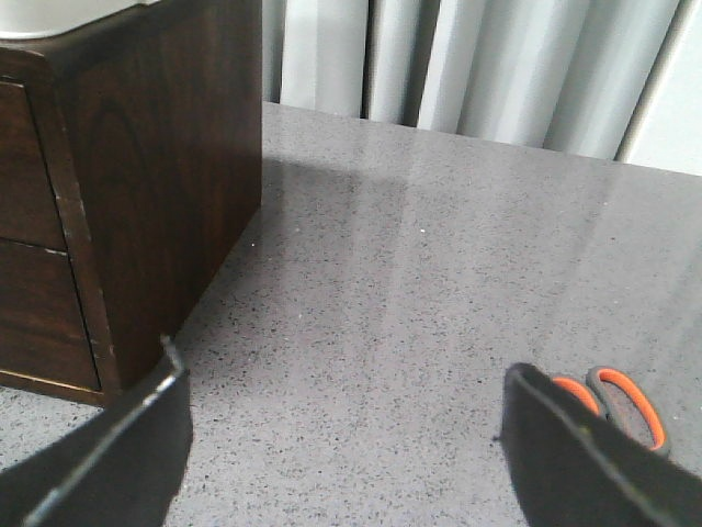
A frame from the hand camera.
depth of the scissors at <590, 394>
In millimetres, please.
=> It's roughly 354 millimetres from the lens.
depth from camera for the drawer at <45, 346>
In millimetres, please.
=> 293 millimetres or so.
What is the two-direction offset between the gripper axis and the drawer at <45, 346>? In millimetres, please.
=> It's 166 millimetres left and 80 millimetres down in the gripper's frame.
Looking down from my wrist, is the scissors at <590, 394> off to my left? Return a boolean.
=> False
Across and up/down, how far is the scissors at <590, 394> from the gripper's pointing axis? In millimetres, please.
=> You'd move 156 millimetres right and 141 millimetres down.
